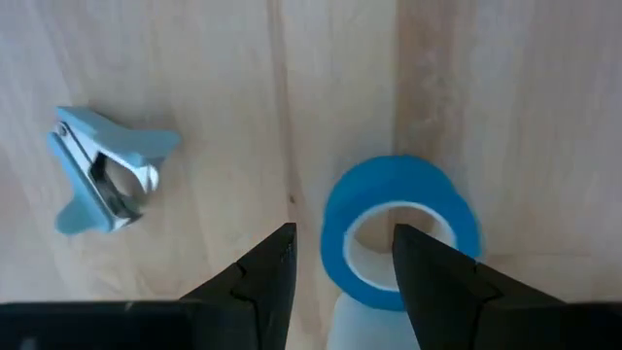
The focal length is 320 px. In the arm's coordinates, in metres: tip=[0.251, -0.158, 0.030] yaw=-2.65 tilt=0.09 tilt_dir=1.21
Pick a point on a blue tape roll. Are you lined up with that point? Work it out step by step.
Blue tape roll: pixel (393, 177)
Going straight down, the gripper lands at: (342, 211)
Offset right in the picture ≈ 0.019 m
Offset up in the picture ≈ 0.012 m
Picture right, in the arm's axes = (cos(yaw), sin(yaw)) = (cos(-2.65), sin(-2.65)) = (-0.882, -0.472)
Picture up, in the arm's axes = (-sin(yaw), cos(yaw)) = (0.472, -0.882)
Move = offset right × picture right + offset up × picture up = 0.019 × (-0.882, -0.472) + 0.012 × (0.472, -0.882) = (-0.011, -0.020) m
New position = tip + move = (0.251, -0.158) + (-0.011, -0.020) = (0.240, -0.178) m
Distance to move = √((-0.011)² + (-0.020)²) = 0.023 m
Lined up (within 0.02 m)? 0.023 ≥ 0.02, so no
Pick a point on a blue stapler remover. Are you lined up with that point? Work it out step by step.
Blue stapler remover: pixel (102, 171)
Going straight down, the gripper lands at: (342, 211)
Offset right in the picture ≈ -0.105 m
Offset up in the picture ≈ 0.010 m
Picture right, in the arm's axes = (cos(yaw), sin(yaw)) = (cos(-2.65), sin(-2.65)) = (-0.882, -0.472)
Picture up, in the arm's axes = (-sin(yaw), cos(yaw)) = (0.472, -0.882)
Move = offset right × picture right + offset up × picture up = -0.105 × (-0.882, -0.472) + 0.010 × (0.472, -0.882) = (0.097, 0.041) m
New position = tip + move = (0.251, -0.158) + (0.097, 0.041) = (0.348, -0.117) m
Distance to move = √(0.097² + 0.041²) = 0.105 m
Lined up (within 0.02 m)? 0.105 ≥ 0.02, so no
